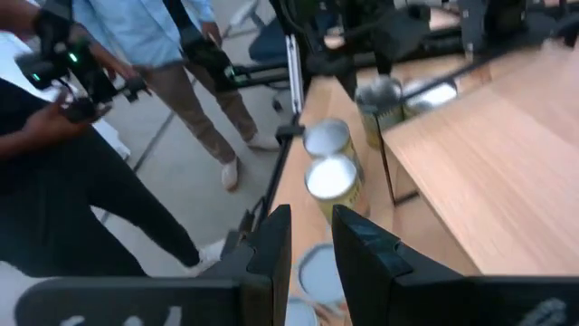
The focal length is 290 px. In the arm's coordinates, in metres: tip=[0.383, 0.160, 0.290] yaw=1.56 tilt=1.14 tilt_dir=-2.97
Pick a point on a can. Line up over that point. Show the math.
Can: at (335, 186)
Where the gripper would land: (379, 320)
Offset right in the image ≈ -0.026 m
Offset up in the image ≈ 0.162 m
Image right, in the arm's axes = (cos(yaw), sin(yaw)) = (cos(1.56), sin(1.56)) = (0.011, 1.000)
Image up, in the arm's axes = (-sin(yaw), cos(yaw)) = (-1.000, 0.011)
Move = offset right · image right + offset up · image up = -0.026 · (0.011, 1.000) + 0.162 · (-1.000, 0.011) = (-0.162, -0.024) m
Target = tip + move = (0.383, 0.160) + (-0.162, -0.024) = (0.221, 0.136) m
Distance to move = √((-0.162)² + (-0.024)²) = 0.164 m
Lined up already (within 0.02 m)? 0.164 ≥ 0.02, so no
